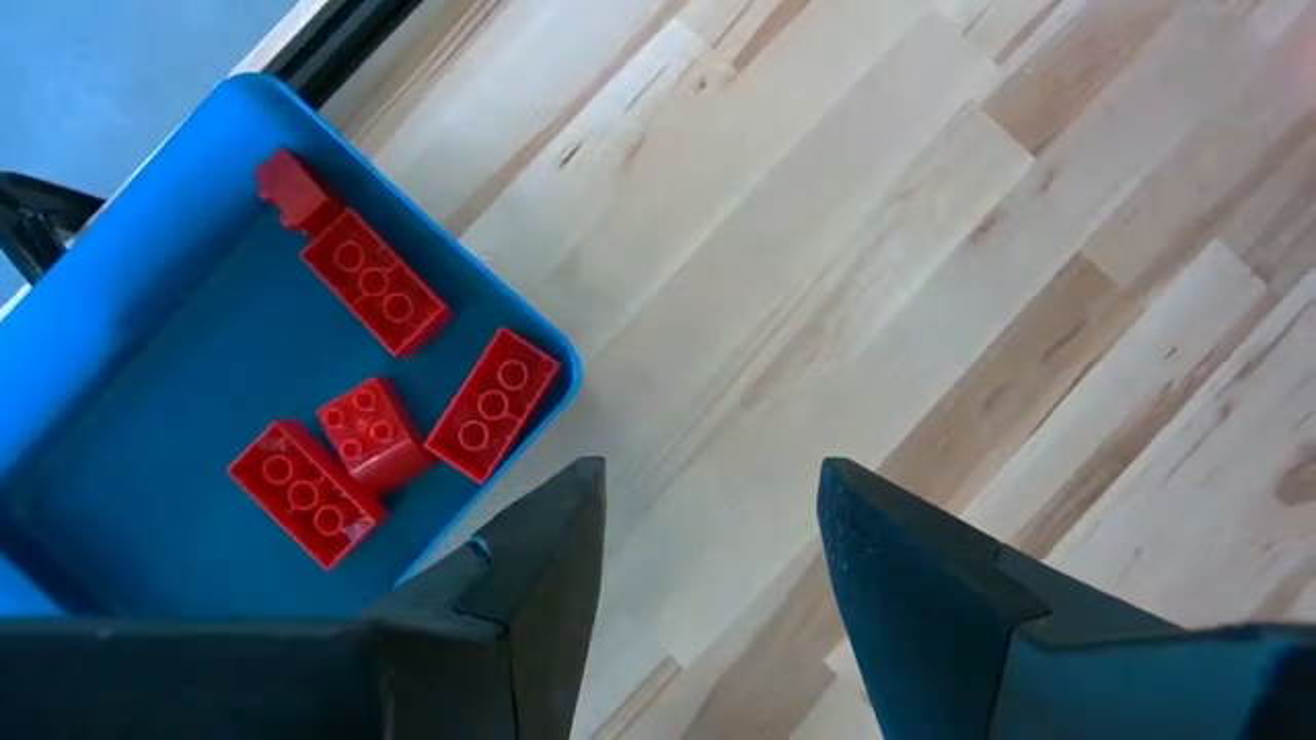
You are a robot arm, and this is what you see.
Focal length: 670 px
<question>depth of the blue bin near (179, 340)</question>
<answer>32.0 cm.</answer>
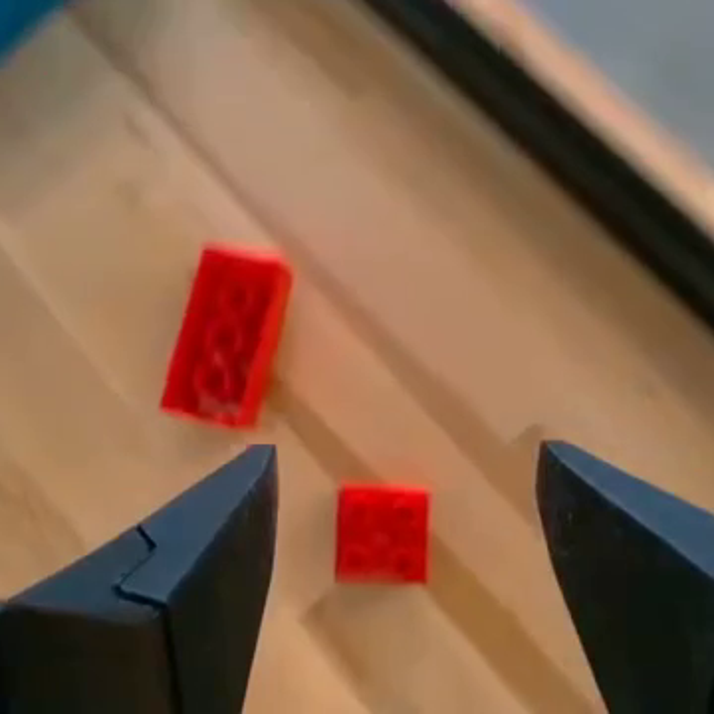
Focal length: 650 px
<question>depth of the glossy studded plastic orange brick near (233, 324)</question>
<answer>23.7 cm.</answer>
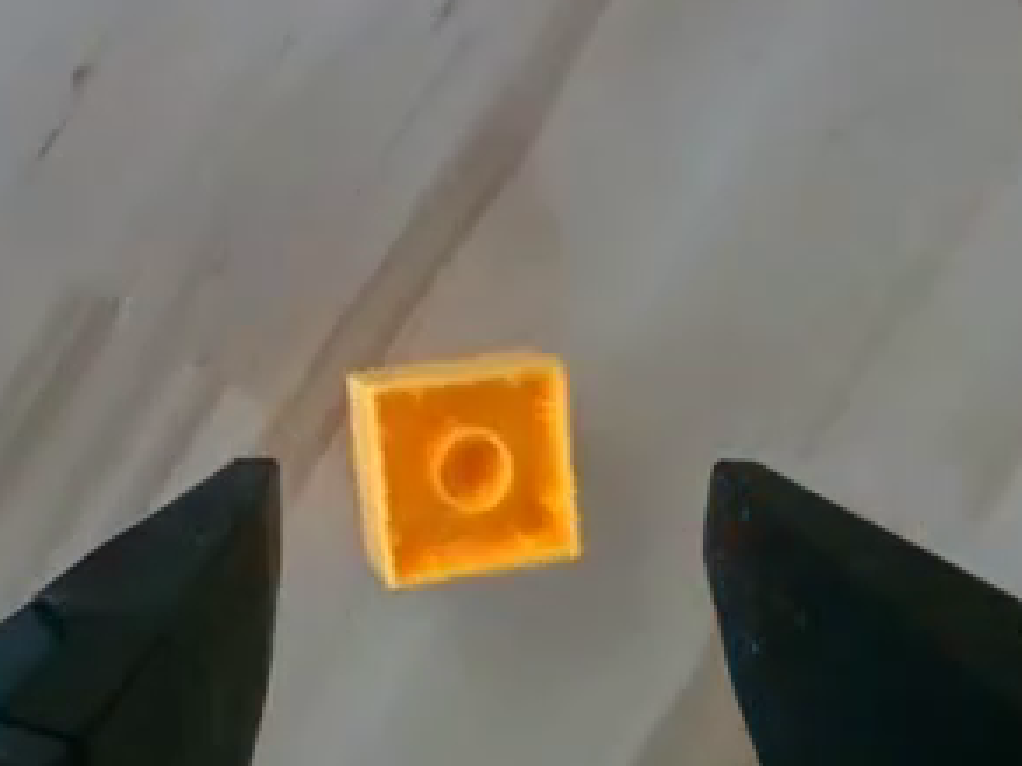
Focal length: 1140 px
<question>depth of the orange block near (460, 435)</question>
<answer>18.0 cm.</answer>
